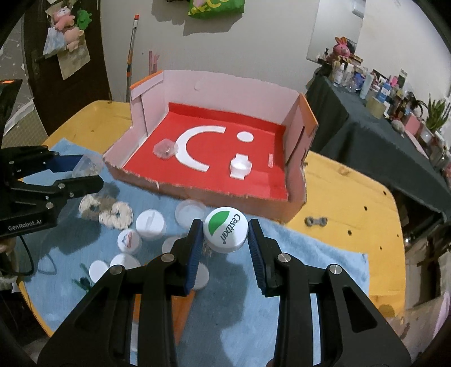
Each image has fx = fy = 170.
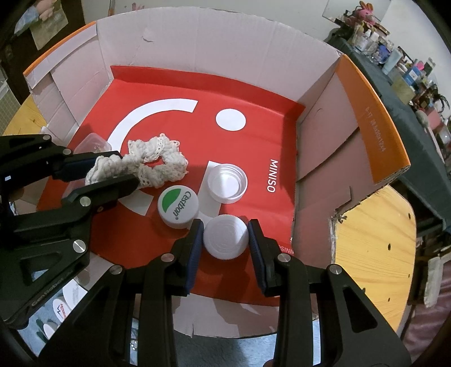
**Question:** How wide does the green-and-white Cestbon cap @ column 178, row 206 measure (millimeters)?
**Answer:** That'd be about 29 mm.

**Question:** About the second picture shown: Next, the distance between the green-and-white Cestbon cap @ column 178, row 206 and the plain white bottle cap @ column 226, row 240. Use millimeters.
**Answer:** That's roughly 38 mm.

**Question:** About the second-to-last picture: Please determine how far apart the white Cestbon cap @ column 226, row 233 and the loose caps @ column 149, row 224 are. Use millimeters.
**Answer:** I get 111 mm.

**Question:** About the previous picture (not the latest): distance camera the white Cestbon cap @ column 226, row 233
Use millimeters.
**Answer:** 105 mm, roughly.

